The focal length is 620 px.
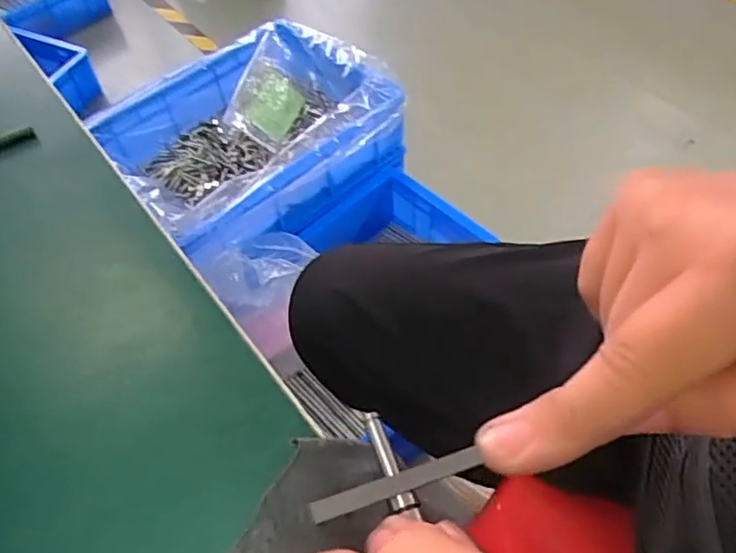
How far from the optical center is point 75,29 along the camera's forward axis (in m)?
1.328

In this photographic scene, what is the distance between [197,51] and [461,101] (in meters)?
0.726

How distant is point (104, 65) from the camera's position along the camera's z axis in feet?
4.417

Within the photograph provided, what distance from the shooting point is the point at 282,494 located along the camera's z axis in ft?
0.502

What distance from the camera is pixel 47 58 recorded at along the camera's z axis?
123.6 centimetres

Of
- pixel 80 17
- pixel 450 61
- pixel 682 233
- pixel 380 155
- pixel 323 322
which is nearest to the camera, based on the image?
pixel 682 233

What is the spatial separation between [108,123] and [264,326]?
1.287ft

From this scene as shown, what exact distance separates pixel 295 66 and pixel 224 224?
0.338 meters

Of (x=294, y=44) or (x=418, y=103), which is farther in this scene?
(x=418, y=103)

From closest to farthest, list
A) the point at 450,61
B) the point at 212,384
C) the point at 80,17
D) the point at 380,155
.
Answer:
1. the point at 212,384
2. the point at 380,155
3. the point at 80,17
4. the point at 450,61

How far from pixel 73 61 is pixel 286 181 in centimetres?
66.1

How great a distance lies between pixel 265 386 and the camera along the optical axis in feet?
2.424

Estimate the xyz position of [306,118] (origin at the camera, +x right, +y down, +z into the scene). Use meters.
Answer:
(-0.093, -0.240, 0.948)

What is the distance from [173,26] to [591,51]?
40.70 inches

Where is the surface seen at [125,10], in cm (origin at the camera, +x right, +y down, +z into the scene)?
(-54.5, -59.7, 140.0)

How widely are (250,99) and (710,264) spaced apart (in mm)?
841

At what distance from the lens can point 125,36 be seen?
4.545 feet

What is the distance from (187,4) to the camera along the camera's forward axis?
150.8cm

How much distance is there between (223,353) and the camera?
73.3 centimetres

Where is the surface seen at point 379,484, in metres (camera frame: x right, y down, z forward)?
(0.003, 0.051, 0.153)

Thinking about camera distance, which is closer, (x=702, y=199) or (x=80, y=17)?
(x=702, y=199)

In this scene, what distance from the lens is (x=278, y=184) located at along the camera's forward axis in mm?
803

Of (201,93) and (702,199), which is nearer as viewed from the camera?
(702,199)
